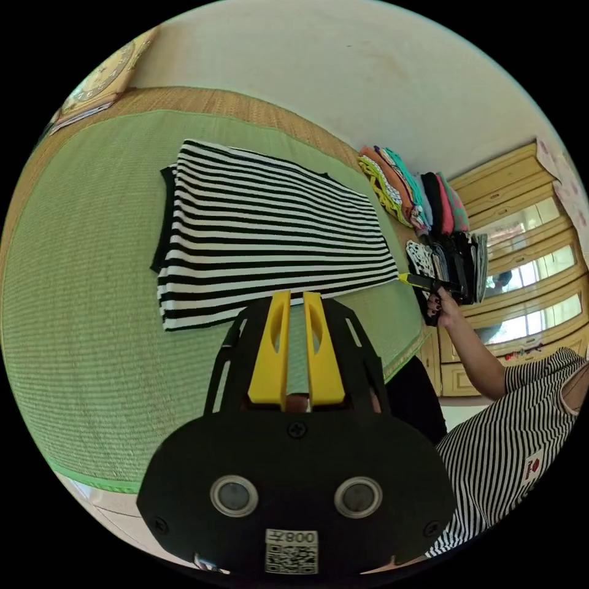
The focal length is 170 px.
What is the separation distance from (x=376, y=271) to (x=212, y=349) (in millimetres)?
399

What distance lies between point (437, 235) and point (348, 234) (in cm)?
82.5

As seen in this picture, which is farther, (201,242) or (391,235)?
(391,235)

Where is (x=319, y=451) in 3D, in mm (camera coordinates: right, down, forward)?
(7, 46, 40)

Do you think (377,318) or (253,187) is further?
(377,318)

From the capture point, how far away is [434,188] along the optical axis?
65.8 centimetres

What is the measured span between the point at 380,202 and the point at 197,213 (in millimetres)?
667

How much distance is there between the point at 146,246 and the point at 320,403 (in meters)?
0.244

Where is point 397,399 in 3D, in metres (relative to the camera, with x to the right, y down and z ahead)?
(0.228, 0.227, 0.318)

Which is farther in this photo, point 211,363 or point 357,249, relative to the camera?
point 357,249

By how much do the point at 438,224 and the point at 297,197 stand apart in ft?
3.032

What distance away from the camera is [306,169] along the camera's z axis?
34.1cm

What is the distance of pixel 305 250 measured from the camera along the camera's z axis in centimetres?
29.0

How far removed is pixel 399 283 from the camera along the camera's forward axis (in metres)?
0.491

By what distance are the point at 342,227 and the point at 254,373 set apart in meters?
0.384

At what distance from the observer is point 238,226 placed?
229 millimetres

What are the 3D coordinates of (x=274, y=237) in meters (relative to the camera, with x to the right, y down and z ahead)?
(-0.037, -0.098, 0.259)

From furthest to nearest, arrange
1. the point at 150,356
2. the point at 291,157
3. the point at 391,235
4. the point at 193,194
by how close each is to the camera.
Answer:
the point at 391,235, the point at 291,157, the point at 193,194, the point at 150,356

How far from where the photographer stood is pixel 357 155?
0.632 metres

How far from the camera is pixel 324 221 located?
0.343 meters

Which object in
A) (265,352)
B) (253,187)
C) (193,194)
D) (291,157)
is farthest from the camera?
(291,157)

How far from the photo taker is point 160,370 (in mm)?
143

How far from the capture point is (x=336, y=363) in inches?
2.94
